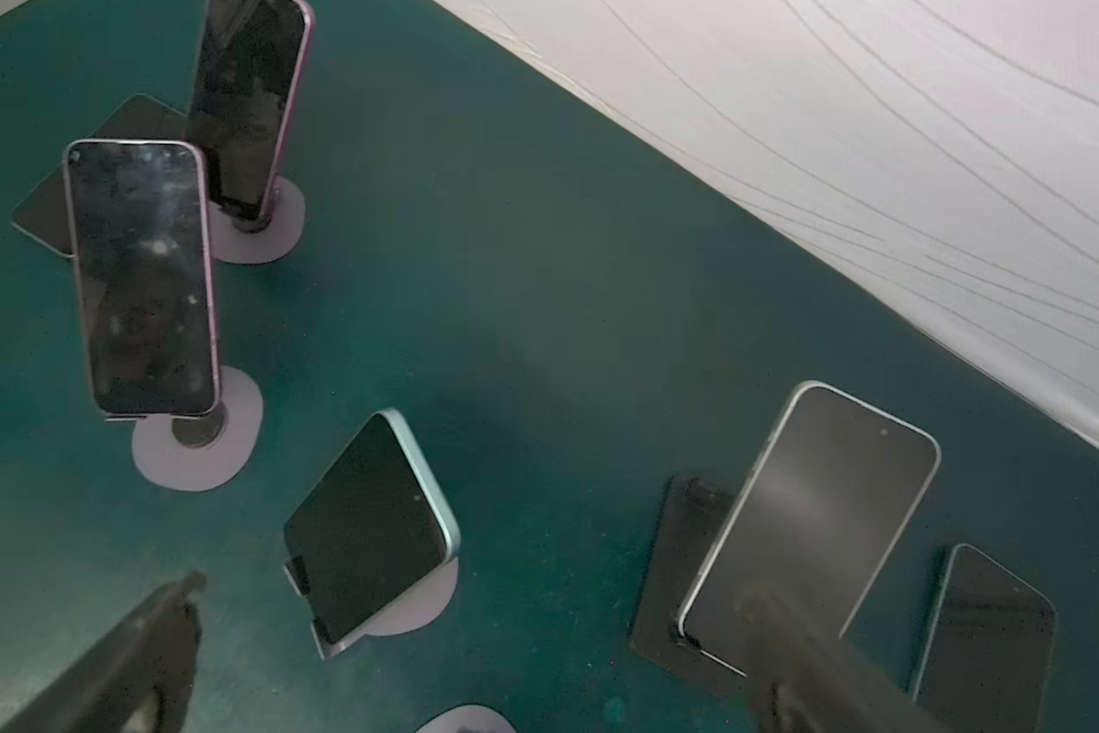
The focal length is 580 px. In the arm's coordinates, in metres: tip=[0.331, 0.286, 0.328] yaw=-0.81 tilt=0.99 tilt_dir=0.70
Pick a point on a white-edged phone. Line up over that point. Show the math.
White-edged phone: pixel (375, 525)
Spot straight below the gripper: (419, 629)
Offset right in the picture ~ -0.025 m
Offset up in the picture ~ 0.040 m
Picture right, in the arm's axes = (cos(yaw), sin(yaw)) = (cos(-0.81), sin(-0.81)) = (0.689, -0.724)
Picture up, in the arm's axes = (-sin(yaw), cos(yaw)) = (0.724, 0.689)
Move = offset right * picture right + offset up * picture up = -0.025 * (0.689, -0.724) + 0.040 * (0.724, 0.689) = (0.012, 0.046) m
Goal = tip + move = (0.331, 0.286) + (0.012, 0.046) = (0.343, 0.332) m
Length of the move = sqrt(0.012**2 + 0.046**2) = 0.048 m
Lined up already (within 0.02 m)? 0.048 >= 0.02, so no
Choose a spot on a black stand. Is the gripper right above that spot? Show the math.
Black stand: pixel (696, 504)
Spot straight below the gripper: (419, 629)
Offset right in the picture ~ 0.190 m
Offset up in the picture ~ 0.072 m
Picture right, in the arm's axes = (cos(yaw), sin(yaw)) = (cos(-0.81), sin(-0.81)) = (0.689, -0.724)
Picture up, in the arm's axes = (-sin(yaw), cos(yaw)) = (0.724, 0.689)
Move = offset right * picture right + offset up * picture up = 0.190 * (0.689, -0.724) + 0.072 * (0.724, 0.689) = (0.183, -0.088) m
Goal = tip + move = (0.331, 0.286) + (0.183, -0.088) = (0.514, 0.198) m
Length of the move = sqrt(0.183**2 + (-0.088)**2) = 0.203 m
Lined up (within 0.02 m)? 0.203 >= 0.02, so no
